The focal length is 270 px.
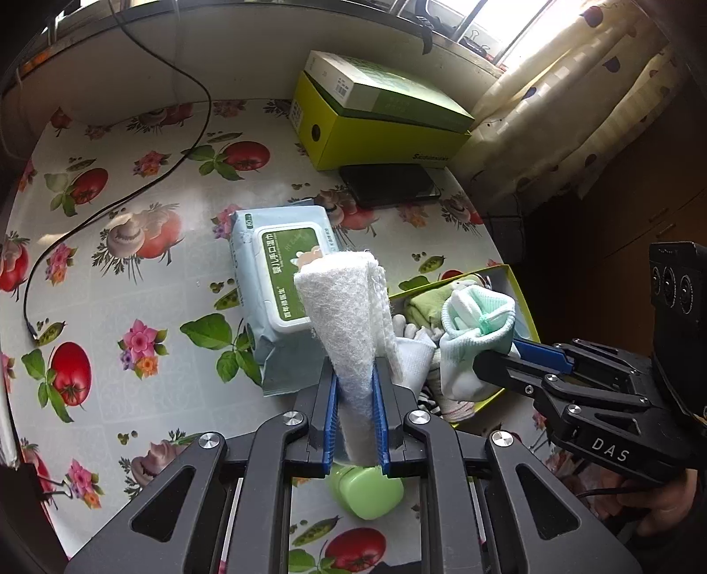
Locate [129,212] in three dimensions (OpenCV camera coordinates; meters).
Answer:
(-0.270, -0.102, 0.236)

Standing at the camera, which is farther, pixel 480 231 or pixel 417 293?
pixel 480 231

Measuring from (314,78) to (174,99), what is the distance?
9.54 inches

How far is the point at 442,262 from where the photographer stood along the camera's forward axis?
0.370 metres

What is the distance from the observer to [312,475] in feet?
0.220

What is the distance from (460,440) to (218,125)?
1.551ft

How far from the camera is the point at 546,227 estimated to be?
810mm

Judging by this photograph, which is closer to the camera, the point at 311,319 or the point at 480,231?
the point at 311,319

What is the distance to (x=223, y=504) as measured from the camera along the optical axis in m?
0.052

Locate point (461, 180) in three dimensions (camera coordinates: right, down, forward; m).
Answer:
(0.229, -0.239, 0.494)

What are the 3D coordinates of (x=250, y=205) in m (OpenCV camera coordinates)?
(-0.121, -0.108, 0.298)

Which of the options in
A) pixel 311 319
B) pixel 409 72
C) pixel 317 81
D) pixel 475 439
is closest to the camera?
pixel 475 439

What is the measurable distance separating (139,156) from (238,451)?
0.415m

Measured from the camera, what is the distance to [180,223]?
25.8 centimetres

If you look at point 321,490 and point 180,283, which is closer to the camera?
point 321,490

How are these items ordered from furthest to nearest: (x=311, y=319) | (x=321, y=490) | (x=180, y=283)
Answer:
(x=180, y=283) → (x=321, y=490) → (x=311, y=319)

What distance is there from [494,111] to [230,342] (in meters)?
0.607

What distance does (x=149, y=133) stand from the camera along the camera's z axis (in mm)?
280

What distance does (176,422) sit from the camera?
7.55 inches

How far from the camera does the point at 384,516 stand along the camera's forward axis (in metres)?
0.220

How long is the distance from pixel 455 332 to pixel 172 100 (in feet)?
1.694

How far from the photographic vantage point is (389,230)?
14.02 inches

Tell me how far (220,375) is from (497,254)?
44.9cm
